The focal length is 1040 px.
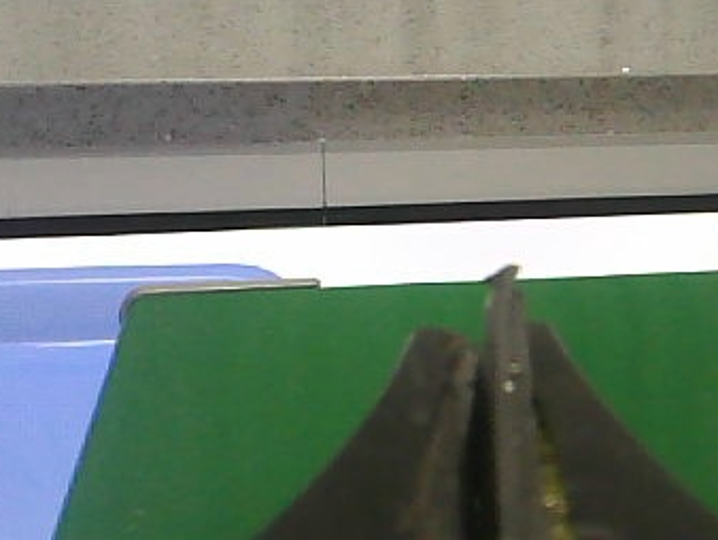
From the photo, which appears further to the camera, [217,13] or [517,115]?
[217,13]

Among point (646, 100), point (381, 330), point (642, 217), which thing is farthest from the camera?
point (642, 217)

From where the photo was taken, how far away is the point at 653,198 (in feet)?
2.04

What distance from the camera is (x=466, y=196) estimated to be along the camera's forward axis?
2.043 ft

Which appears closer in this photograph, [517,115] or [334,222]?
[517,115]

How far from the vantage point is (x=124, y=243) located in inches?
24.16

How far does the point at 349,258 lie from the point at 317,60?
0.383 feet

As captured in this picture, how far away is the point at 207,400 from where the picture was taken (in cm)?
39.0

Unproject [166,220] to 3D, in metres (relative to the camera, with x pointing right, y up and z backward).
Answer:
(-0.112, 0.030, -0.630)

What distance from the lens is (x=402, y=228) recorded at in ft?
2.03

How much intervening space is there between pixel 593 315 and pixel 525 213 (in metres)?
0.21

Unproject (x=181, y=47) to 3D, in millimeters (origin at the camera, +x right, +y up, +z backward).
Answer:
(-105, 131, -623)

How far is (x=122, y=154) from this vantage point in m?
0.60

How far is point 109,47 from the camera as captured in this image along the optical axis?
2.045ft

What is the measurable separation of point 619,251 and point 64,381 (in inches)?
11.71

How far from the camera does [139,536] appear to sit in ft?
1.11

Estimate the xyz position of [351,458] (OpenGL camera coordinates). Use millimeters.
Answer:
(0, -16, -90)

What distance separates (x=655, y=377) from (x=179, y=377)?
177 mm

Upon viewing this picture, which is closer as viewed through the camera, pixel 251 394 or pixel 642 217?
pixel 251 394

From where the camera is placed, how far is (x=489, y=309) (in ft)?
0.40

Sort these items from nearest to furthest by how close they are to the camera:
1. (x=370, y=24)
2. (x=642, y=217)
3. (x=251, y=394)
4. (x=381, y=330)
(x=251, y=394)
(x=381, y=330)
(x=642, y=217)
(x=370, y=24)

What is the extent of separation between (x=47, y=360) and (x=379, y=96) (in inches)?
8.53

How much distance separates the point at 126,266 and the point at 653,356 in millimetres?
265
